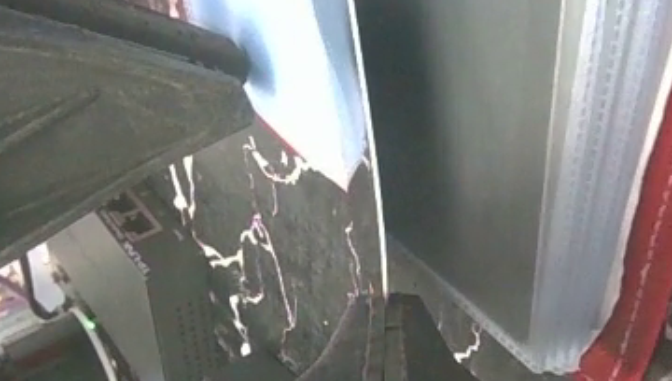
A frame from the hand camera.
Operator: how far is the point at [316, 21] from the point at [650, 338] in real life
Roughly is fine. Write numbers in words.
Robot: eighty-eight millimetres
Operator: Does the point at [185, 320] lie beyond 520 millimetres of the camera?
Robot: nope
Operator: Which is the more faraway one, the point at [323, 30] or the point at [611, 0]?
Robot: the point at [323, 30]
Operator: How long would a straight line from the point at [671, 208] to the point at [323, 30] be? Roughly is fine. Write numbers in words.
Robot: eighty millimetres
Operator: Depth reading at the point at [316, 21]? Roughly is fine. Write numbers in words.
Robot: one hundred sixty-five millimetres
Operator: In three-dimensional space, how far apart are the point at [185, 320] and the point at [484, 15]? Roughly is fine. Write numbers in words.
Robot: two hundred forty millimetres
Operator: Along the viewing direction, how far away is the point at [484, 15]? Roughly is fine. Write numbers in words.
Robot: one hundred eighteen millimetres
